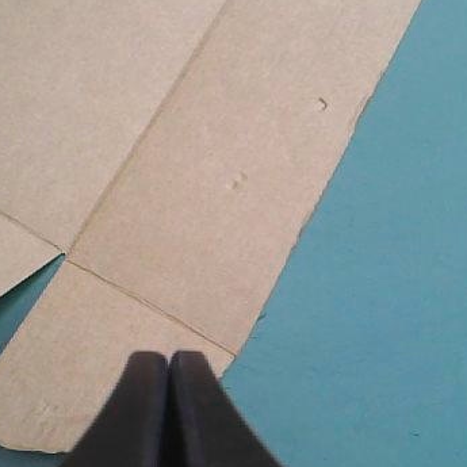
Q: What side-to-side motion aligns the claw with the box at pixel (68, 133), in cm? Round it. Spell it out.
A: left five centimetres
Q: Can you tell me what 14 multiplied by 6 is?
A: 14 multiplied by 6 is 84.
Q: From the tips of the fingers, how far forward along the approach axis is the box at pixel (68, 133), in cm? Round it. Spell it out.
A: twenty-four centimetres
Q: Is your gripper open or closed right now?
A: My gripper looks closed, with its two dark fingers nearly touching.
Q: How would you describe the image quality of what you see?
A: Evenly lit but a bit grainy, with blurry gripper fingers
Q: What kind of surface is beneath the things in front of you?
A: A plain blue-green surface
